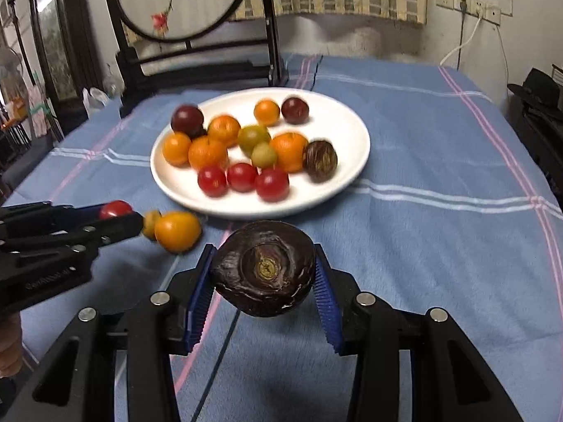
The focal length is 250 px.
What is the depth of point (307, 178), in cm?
26.1
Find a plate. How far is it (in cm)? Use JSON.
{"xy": [334, 122], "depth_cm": 32.0}
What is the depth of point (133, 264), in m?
0.212
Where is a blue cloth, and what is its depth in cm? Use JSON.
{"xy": [451, 219], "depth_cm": 19.7}
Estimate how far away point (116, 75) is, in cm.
134.0
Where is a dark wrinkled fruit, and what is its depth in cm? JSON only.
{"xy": [263, 269], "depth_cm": 10.0}
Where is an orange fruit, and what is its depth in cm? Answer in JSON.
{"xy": [288, 146], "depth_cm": 25.3}
